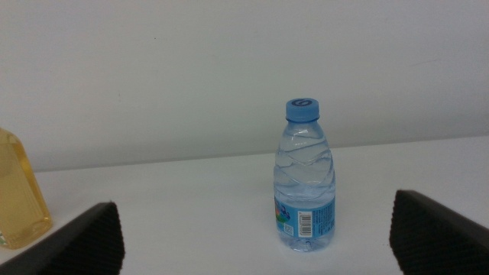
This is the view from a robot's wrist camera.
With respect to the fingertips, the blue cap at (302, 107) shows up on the right side of the frame.
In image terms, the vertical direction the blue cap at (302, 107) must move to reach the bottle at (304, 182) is down.
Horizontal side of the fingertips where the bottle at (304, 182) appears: right
